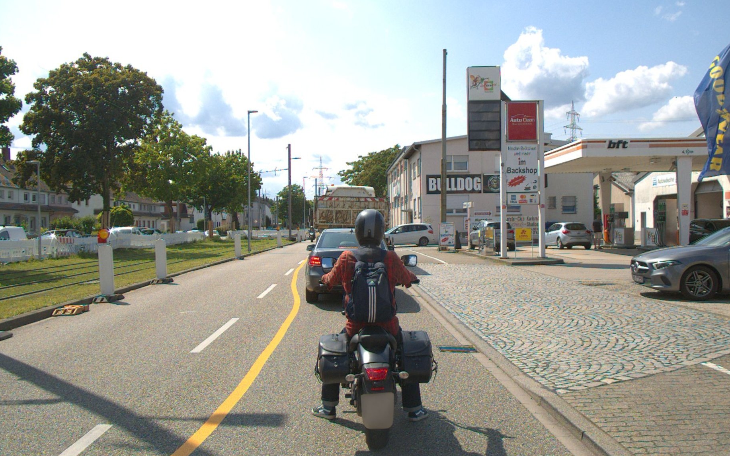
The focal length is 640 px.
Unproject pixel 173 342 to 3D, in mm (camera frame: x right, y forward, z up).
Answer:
(-2583, 8661, -1477)

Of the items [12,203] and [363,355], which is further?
[12,203]

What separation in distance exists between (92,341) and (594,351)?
6.79 metres

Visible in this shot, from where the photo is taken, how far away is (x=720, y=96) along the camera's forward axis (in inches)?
652

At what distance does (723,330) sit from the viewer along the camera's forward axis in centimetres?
861

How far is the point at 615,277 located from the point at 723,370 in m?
11.3

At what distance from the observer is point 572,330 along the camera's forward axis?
9.08m

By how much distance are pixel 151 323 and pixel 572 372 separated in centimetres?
690

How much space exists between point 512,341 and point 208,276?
44.3 feet

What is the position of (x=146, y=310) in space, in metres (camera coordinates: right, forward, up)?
(-4.20, 12.36, -1.51)

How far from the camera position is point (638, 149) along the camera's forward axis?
2864 centimetres

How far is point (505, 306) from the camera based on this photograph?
11828 millimetres

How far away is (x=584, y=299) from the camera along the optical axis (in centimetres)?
1242

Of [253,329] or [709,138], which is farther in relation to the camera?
[709,138]

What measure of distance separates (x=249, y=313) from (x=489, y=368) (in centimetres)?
550

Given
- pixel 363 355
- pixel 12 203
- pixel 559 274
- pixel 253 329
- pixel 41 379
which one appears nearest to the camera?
pixel 363 355

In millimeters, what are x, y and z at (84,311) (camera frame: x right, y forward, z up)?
(-5404, 12376, -1540)

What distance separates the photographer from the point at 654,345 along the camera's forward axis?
7.80 m

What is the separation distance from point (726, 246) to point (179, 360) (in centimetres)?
1022

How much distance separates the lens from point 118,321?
36.2ft

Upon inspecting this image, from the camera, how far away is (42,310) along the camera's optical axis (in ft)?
39.1

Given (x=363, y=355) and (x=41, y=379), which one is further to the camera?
(x=41, y=379)

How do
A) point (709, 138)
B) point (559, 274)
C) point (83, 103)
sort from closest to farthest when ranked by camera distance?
point (709, 138)
point (559, 274)
point (83, 103)
